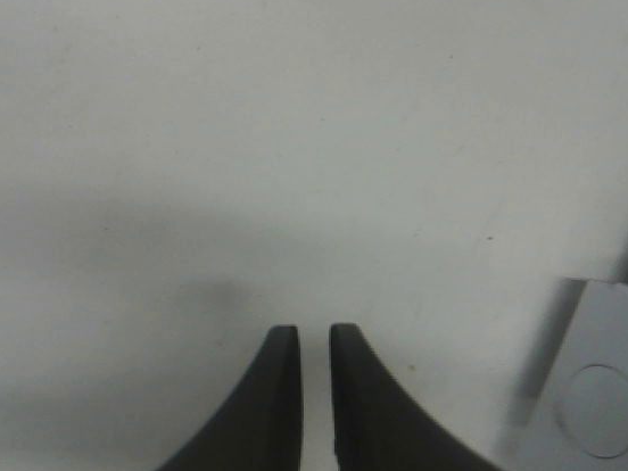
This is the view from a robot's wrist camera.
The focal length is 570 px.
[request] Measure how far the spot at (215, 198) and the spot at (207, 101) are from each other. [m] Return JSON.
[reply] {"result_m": 0.033}
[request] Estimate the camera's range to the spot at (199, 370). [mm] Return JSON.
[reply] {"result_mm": 214}
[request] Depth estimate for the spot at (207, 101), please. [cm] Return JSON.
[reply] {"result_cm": 18.4}
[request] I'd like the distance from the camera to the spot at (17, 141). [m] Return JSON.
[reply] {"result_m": 0.170}
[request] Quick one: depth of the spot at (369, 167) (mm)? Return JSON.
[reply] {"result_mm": 213}
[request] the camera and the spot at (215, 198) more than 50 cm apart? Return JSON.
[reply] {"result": false}
